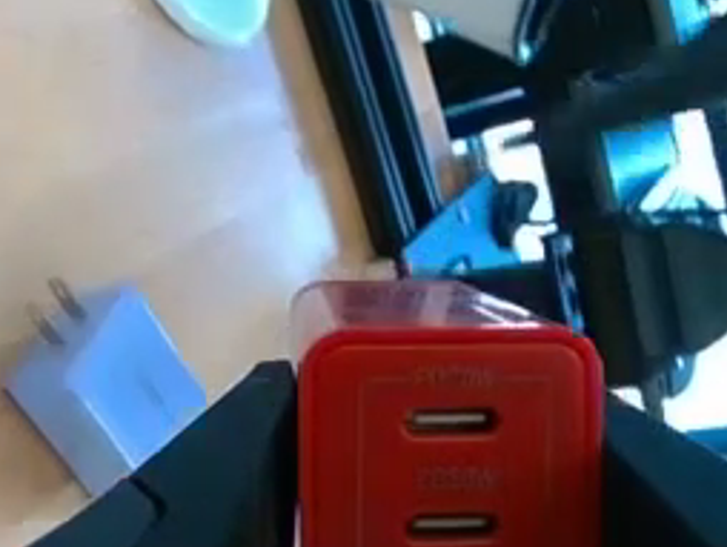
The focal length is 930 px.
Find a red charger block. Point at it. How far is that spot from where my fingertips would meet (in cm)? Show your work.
Where the fingertips would meet: at (415, 406), depth ≈ 11.0 cm
Red charger block: at (450, 494), depth ≈ 8.2 cm
Ahead = object depth - fingertip depth = 8.2 - 11.0 = -2.8 cm
Right of the fingertips ≈ 0.1 cm
Down from the fingertips ≈ 0.3 cm
Straight-line distance = sqrt(ahead^2 + right^2 + down^2) = sqrt((-2.8)^2 + 0.1^2 + 0.3^2) = 2.8 cm
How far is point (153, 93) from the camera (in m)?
0.369
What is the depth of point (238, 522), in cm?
7.0
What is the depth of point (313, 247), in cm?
46.1
